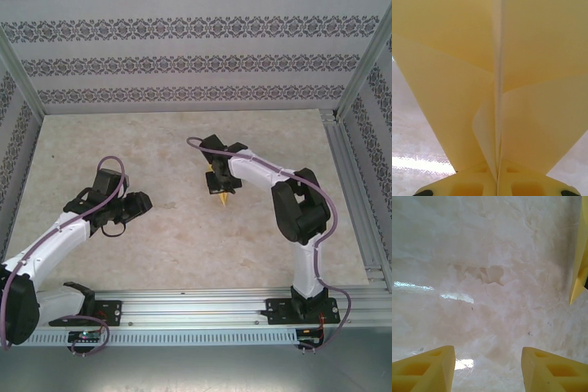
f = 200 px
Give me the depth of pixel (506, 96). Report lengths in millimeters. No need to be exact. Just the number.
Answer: 118
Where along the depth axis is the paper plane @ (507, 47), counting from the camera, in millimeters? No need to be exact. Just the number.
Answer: 111
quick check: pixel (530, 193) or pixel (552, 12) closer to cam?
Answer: pixel (530, 193)
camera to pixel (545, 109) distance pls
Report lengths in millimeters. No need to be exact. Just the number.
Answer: 121
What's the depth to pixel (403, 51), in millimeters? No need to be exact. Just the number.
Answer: 109
